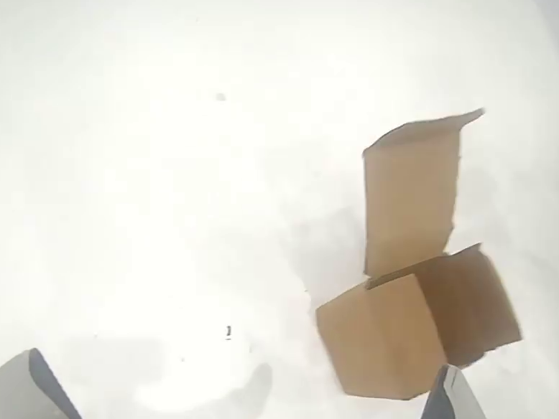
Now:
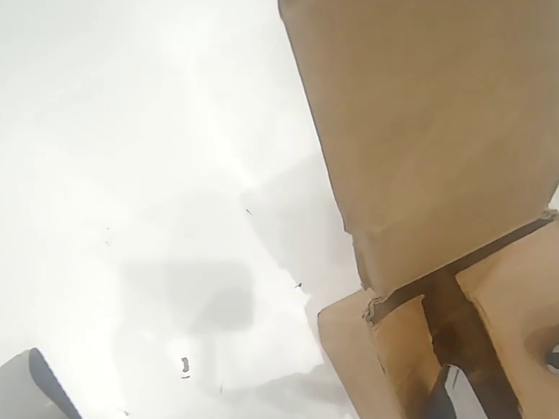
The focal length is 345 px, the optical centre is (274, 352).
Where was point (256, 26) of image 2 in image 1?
[294, 142]
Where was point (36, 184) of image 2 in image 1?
[143, 199]
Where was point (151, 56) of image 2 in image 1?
[231, 143]
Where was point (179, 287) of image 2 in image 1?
[231, 280]
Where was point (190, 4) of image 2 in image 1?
[257, 120]
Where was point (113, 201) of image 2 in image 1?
[195, 220]
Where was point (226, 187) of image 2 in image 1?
[268, 226]
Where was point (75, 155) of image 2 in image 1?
[174, 188]
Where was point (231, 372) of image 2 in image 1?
[258, 340]
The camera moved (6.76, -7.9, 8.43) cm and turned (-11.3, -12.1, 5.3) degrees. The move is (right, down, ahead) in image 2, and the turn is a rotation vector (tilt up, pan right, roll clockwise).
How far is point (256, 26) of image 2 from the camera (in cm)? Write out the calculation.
In image 1: (294, 142)
Lens distortion: too large to triangulate
Estimated depth ≈ 17.7 cm
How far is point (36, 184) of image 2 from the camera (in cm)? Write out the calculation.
In image 1: (143, 199)
Lens distortion: too large to triangulate
Estimated depth ≈ 18.2 cm
